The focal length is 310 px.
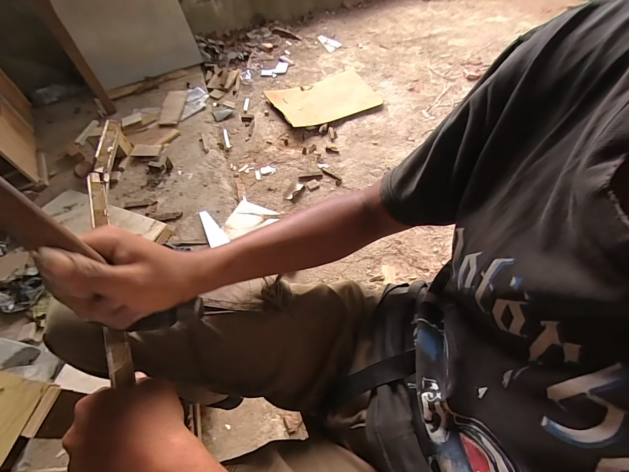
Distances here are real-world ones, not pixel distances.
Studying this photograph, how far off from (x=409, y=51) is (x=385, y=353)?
6.924ft

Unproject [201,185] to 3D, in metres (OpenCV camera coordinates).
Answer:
(-0.489, -0.217, 1.343)

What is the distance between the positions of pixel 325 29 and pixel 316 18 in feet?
0.425

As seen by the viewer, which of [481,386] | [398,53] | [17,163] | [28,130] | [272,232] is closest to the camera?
[481,386]

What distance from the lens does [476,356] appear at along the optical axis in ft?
0.954

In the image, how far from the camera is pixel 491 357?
270 millimetres

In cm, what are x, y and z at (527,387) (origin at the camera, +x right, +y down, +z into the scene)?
(15.8, 11.2, 22.9)

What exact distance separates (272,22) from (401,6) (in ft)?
3.096

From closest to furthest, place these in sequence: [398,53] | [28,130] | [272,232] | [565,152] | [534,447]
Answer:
[565,152]
[534,447]
[272,232]
[28,130]
[398,53]

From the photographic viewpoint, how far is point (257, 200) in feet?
4.327

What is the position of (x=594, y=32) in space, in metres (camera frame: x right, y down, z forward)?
(0.174, -0.127, 0.193)

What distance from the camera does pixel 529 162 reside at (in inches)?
8.75

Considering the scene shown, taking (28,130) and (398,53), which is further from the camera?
(398,53)

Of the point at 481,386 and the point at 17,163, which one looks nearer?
the point at 481,386

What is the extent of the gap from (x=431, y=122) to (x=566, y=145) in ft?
5.099

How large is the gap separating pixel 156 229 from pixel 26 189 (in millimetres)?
642

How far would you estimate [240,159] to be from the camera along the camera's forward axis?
1.470 metres

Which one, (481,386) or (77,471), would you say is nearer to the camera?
(77,471)

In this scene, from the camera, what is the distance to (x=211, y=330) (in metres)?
0.356

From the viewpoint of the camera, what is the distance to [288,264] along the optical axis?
1.218 feet

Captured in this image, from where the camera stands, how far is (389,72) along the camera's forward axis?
6.099 feet

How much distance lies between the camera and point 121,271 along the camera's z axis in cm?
22.9

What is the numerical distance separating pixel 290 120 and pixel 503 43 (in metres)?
1.659
